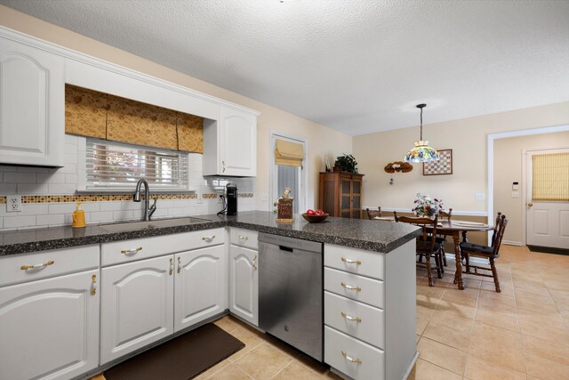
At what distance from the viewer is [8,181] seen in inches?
66.2

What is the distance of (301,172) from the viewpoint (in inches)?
171

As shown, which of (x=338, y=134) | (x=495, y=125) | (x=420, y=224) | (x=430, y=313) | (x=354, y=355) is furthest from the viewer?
(x=338, y=134)

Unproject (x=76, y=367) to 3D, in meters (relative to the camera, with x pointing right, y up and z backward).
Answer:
(-1.25, -1.06, -1.48)

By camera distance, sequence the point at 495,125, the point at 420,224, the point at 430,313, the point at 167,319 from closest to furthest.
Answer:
the point at 167,319 → the point at 430,313 → the point at 420,224 → the point at 495,125

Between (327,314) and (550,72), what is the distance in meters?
3.45

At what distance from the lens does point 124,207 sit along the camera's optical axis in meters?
2.19

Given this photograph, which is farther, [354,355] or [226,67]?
[226,67]

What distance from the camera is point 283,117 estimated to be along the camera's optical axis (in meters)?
3.88

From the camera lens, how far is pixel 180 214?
2.57 meters

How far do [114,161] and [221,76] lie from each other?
4.62 feet

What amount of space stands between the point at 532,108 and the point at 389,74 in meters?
2.79

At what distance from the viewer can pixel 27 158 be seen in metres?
1.56

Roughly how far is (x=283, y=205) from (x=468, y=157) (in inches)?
155

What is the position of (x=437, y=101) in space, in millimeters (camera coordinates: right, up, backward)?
(2201, 1263, -3521)

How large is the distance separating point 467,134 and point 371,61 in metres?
3.02

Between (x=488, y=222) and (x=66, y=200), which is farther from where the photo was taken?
(x=488, y=222)

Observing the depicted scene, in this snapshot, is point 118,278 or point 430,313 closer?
point 118,278

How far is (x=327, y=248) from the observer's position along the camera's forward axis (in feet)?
5.13

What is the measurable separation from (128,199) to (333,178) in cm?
324

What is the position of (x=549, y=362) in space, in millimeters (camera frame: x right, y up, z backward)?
(1859, -1208, -1719)

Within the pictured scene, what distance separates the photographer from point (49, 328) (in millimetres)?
1379

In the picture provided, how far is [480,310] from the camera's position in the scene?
2.46m
